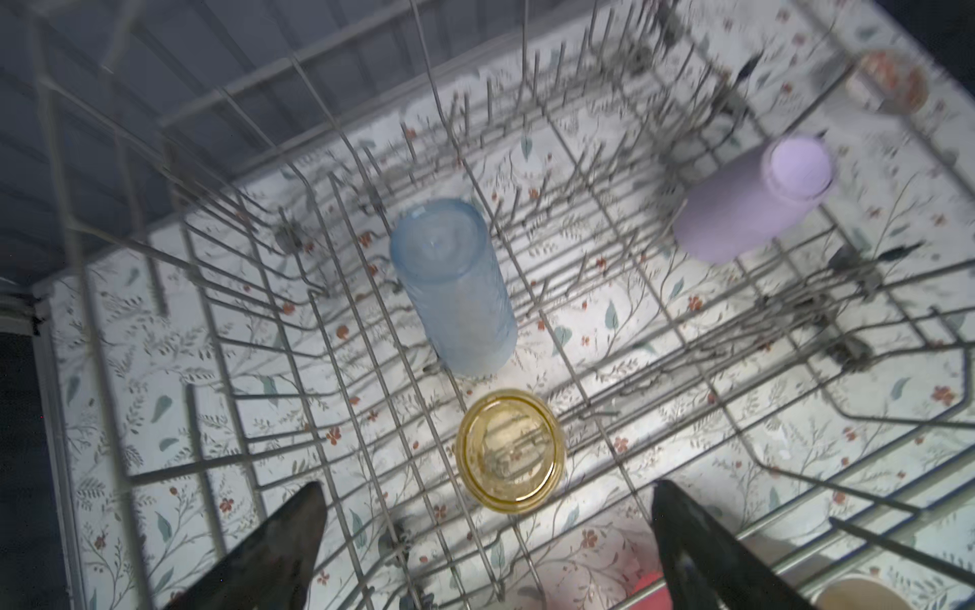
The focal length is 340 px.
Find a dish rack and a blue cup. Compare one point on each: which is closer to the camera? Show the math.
Dish rack: pixel (296, 274), depth ≈ 41.7 cm
Blue cup: pixel (442, 252), depth ≈ 21.5 cm
Depths: 21.5 < 41.7
Answer: blue cup
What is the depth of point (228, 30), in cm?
34.2
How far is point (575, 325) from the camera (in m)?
0.38
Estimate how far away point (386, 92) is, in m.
0.47
